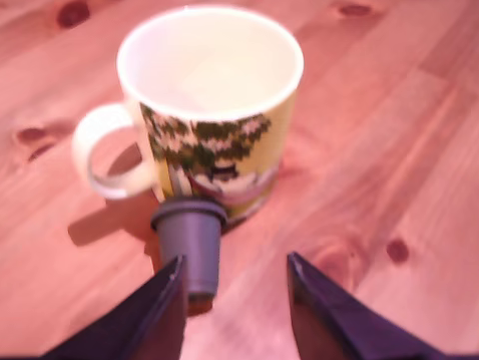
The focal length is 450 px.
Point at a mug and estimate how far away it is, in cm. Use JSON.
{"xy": [210, 73], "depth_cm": 24.8}
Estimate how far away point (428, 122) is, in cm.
28.9
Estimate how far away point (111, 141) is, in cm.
27.7
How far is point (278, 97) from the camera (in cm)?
18.1
